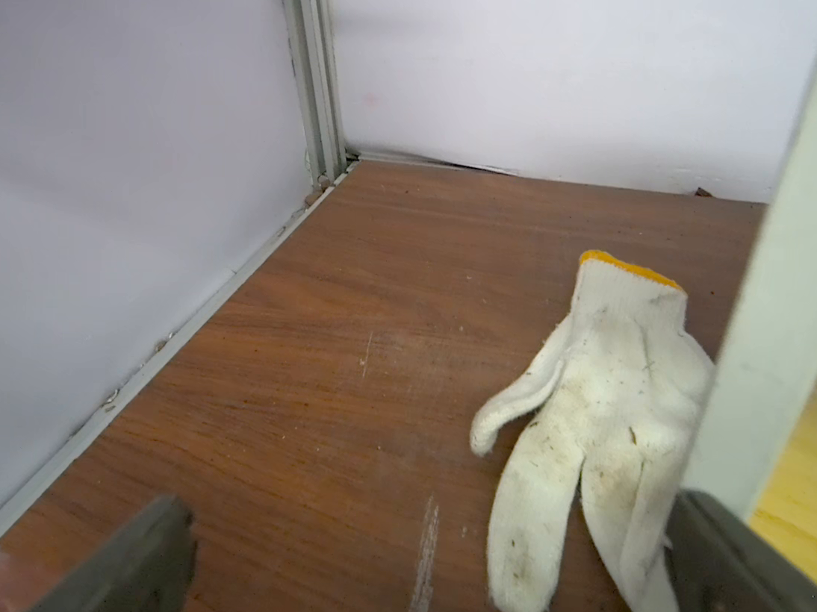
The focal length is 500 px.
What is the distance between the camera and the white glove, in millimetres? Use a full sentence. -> The distance from the camera to the white glove is 231 mm.
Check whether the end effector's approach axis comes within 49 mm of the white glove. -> nope
